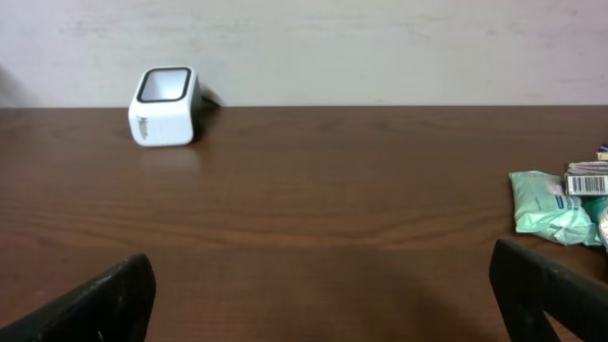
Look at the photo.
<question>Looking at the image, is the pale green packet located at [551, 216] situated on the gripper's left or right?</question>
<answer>right</answer>
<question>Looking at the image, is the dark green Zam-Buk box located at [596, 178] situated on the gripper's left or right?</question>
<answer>right</answer>
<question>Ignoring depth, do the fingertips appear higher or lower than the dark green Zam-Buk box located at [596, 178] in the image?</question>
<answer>lower</answer>
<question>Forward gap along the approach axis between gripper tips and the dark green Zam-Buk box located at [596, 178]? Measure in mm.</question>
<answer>approximately 216 mm</answer>
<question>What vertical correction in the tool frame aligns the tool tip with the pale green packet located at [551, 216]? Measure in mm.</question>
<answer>down 110 mm</answer>
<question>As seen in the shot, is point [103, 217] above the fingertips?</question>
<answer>yes</answer>
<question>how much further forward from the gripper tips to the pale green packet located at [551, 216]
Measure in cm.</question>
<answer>approximately 19.2 cm</answer>
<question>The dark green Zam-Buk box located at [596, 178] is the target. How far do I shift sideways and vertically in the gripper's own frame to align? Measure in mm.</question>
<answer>right 278 mm, down 82 mm</answer>
